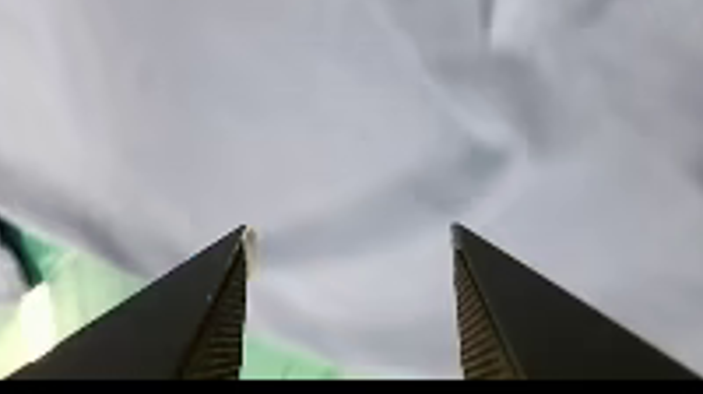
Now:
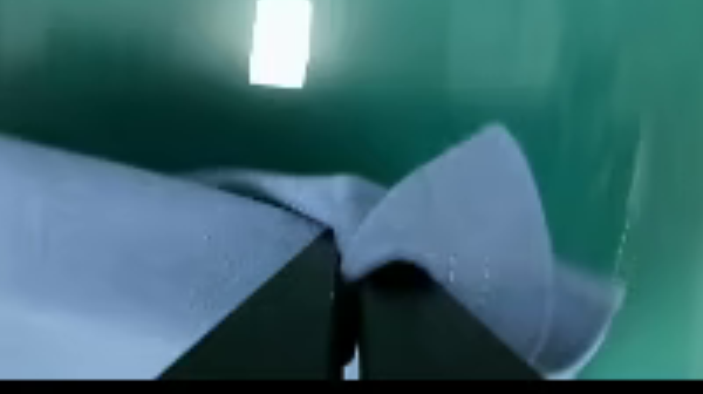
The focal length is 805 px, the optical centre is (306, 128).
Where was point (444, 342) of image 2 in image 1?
on the gripper
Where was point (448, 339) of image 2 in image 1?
on the gripper
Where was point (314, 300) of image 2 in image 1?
on the gripper
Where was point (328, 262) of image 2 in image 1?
on the gripper
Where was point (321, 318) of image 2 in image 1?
on the gripper
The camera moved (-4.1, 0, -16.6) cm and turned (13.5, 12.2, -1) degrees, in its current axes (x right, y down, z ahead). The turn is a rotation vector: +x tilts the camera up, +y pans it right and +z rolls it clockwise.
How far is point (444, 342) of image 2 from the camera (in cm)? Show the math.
Same point in image 1: it moves with the camera, so can't triangulate
Depth by eye ~ 11.2 cm
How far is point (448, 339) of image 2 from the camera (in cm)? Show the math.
Same point in image 1: it moves with the camera, so can't triangulate
Depth by eye ~ 11.3 cm
